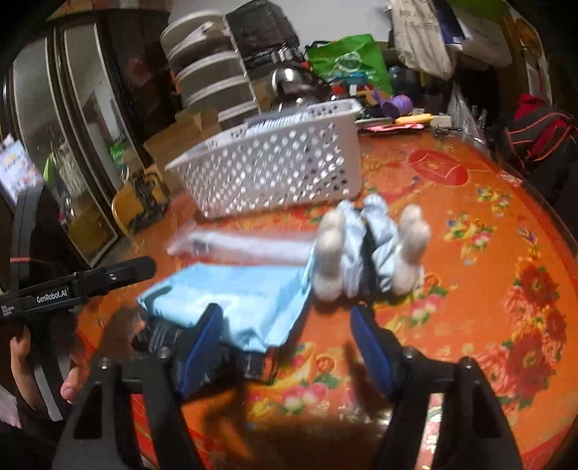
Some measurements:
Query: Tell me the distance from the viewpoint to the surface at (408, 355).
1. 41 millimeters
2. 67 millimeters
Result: 2
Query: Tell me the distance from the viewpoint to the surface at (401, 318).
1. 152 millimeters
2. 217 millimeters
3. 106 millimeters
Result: 1
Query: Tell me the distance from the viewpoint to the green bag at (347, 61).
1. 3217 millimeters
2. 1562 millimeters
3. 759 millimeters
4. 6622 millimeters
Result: 3
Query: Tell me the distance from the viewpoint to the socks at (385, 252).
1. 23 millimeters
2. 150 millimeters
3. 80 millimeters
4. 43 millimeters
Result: 2
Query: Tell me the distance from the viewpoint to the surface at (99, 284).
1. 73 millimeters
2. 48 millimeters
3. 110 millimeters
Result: 3
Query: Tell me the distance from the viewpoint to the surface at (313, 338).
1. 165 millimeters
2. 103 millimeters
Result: 1
